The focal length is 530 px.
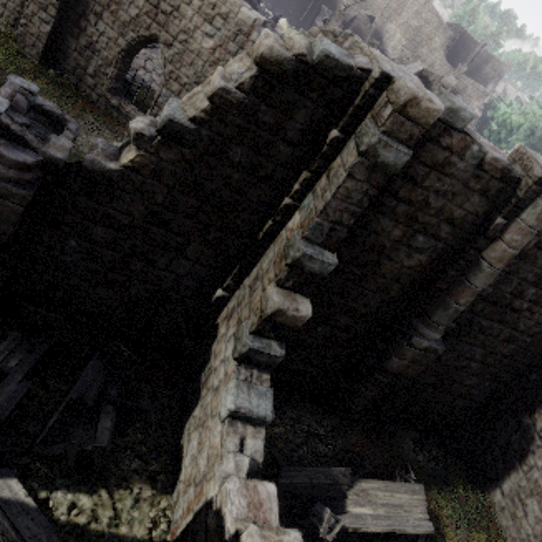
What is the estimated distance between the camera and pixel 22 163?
9367 mm

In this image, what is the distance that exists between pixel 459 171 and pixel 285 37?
4.39 m

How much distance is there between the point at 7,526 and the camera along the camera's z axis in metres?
8.78

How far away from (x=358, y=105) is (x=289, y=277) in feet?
11.2

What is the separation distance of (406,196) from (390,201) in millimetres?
366

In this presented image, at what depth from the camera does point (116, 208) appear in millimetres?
10694

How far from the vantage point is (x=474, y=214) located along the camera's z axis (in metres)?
11.1

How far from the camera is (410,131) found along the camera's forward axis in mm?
8686

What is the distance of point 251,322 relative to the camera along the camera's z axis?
10.3 m

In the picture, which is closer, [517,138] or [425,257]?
[425,257]

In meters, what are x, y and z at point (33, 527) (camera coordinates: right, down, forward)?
(-3.34, 3.72, 8.88)

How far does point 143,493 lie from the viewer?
10357mm

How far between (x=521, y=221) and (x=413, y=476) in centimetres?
697

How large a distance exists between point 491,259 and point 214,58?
12368mm

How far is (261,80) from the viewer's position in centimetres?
913

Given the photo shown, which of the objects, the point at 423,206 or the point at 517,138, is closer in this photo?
the point at 423,206

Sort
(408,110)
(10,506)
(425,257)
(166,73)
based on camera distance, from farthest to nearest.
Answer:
(166,73) → (425,257) → (10,506) → (408,110)

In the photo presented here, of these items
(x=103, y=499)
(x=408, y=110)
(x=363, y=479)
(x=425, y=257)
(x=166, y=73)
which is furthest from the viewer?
(x=166, y=73)

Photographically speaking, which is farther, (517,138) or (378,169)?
(517,138)

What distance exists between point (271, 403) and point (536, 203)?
681 cm

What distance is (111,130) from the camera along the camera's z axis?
20.5 metres

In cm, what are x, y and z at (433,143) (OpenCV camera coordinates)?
(326, -256, 999)

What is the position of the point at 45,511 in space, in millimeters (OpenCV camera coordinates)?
(-3372, 3696, 9393)
